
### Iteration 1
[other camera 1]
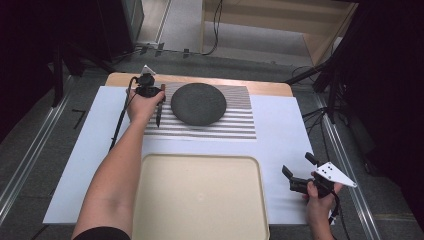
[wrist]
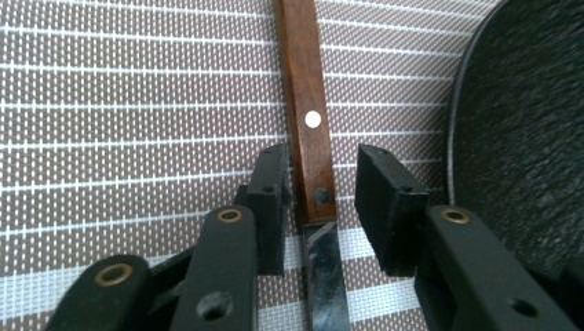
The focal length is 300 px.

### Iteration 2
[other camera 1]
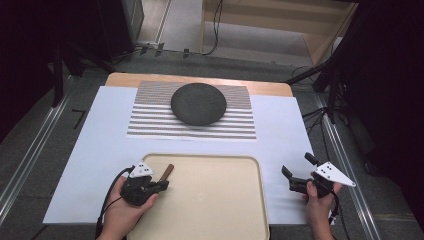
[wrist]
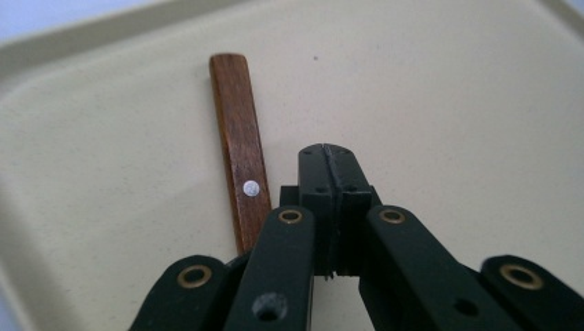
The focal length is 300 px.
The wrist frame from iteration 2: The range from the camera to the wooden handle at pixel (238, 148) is twelve centimetres.
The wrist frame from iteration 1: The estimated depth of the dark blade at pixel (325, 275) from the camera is ten centimetres.
